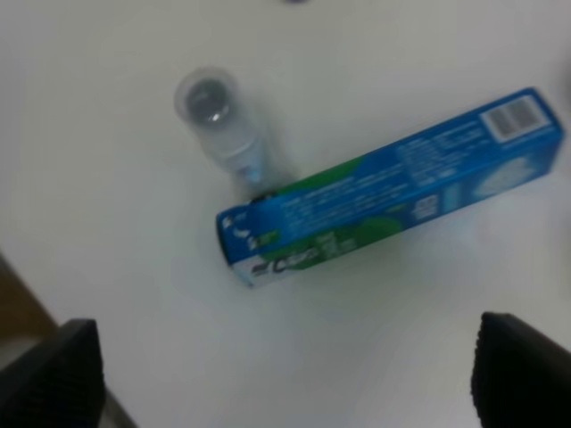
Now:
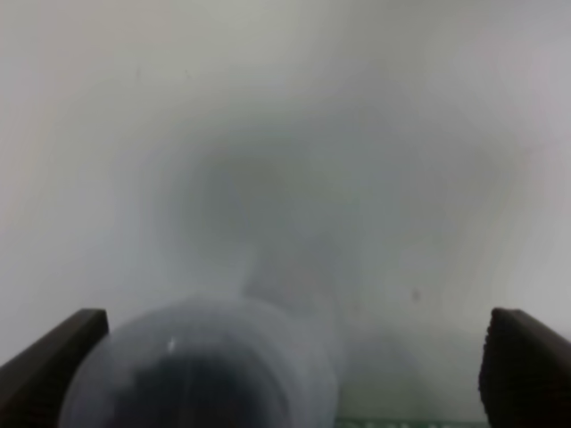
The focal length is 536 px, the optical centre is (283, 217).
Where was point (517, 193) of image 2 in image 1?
[359, 94]
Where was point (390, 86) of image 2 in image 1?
[288, 74]
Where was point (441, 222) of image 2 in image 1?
[328, 118]
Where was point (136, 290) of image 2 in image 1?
[199, 195]
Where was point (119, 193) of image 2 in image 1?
[178, 160]
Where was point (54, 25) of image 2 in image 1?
[127, 105]
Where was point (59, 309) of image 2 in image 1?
[166, 216]
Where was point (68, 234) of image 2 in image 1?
[160, 185]
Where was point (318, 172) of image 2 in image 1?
[266, 119]
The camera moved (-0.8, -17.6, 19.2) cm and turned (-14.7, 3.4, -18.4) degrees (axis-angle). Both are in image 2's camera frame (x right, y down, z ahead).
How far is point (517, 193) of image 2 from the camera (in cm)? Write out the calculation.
Match in image 1: (359, 94)
Lens distortion: small
Corrected for the turn = (359, 94) rotated by (14.7, -3.4, 18.4) degrees = (393, -30)
Shift in y = -30 - 193 = -223 px
Pixels from centre = -30 - 217 = -247 px
Depth = (focal length × move down - pixels from centre × move ahead) / shift = (536 × (-17.6) - (-247) × 19.2) / (-223) = (-9433.6 - (-4742.4)) / (-223) = -4691.2 / (-223) = 21.0 cm
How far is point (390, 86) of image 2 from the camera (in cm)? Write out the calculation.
Match in image 1: (288, 74)
Lens distortion: small
Corrected for the turn = (288, 74) rotated by (14.7, -3.4, 18.4) degrees = (329, -80)
Shift in y = -80 - 86 = -166 px
Pixels from centre = -80 - 217 = -297 px
Depth = (focal length × move down - pixels from centre × move ahead) / shift = (536 × (-17.6) - (-297) × 19.2) / (-166) = (-9433.6 - (-5702.4)) / (-166) = -3731.2 / (-166) = 22.5 cm
